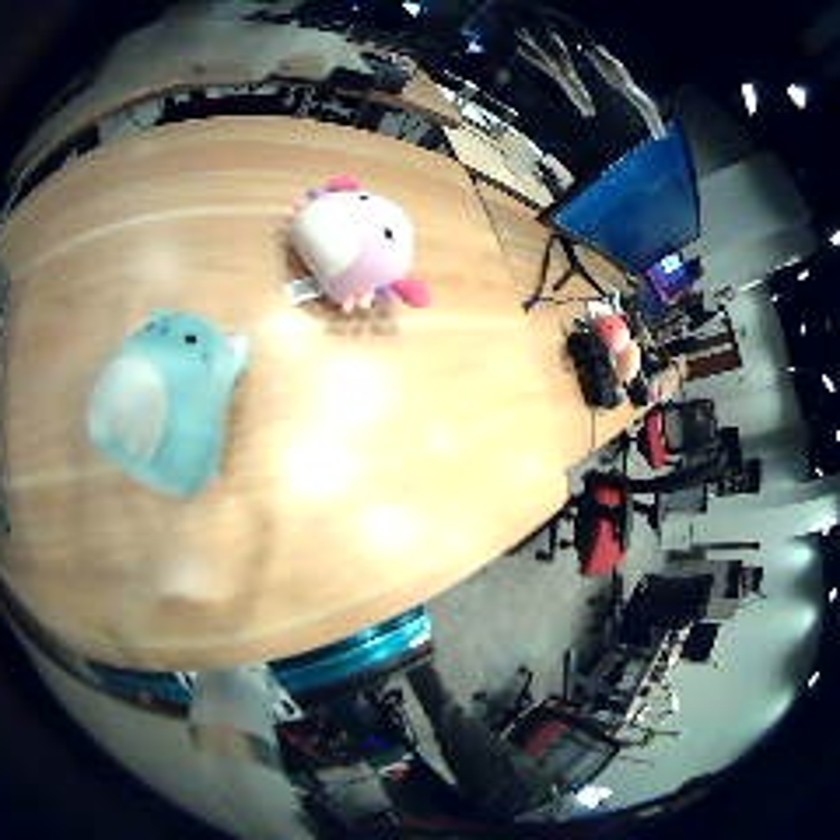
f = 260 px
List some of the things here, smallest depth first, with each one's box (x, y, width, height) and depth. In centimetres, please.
1. pink plush toy: [290, 175, 140, 137], 20.8 cm
2. red office chair: [574, 472, 60, 102], 81.5 cm

